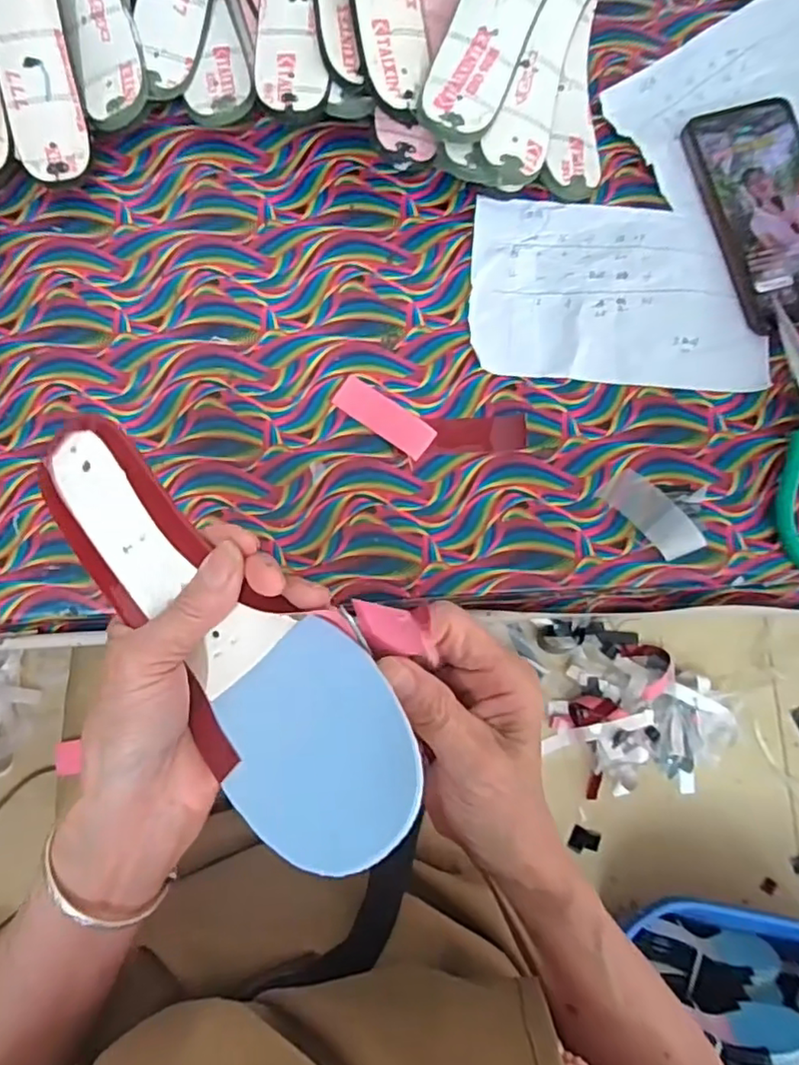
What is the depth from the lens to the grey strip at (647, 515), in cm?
39.8
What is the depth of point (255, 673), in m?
0.241
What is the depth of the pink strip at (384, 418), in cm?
40.7
